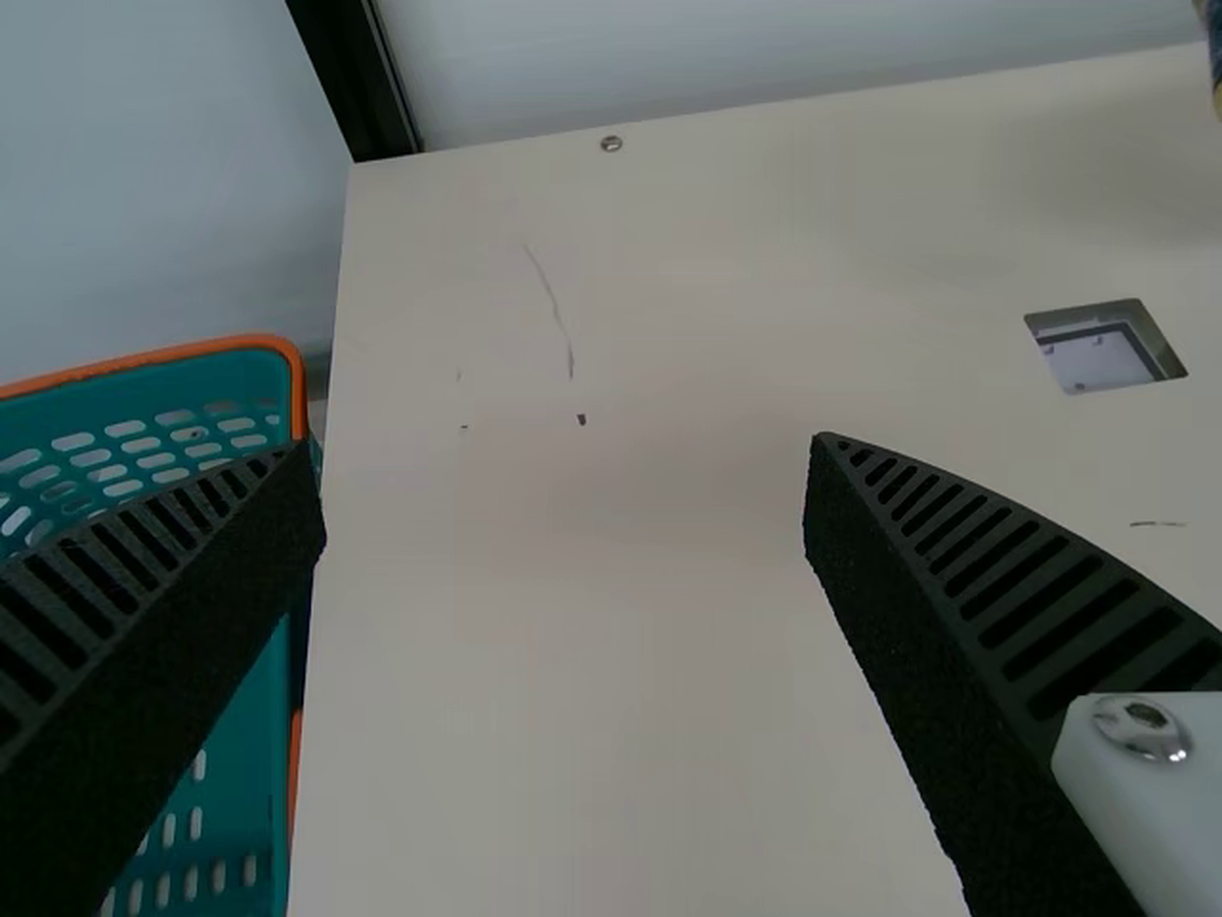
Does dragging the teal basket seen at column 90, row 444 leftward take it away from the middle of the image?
yes

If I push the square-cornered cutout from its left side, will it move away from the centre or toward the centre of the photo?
away from the centre

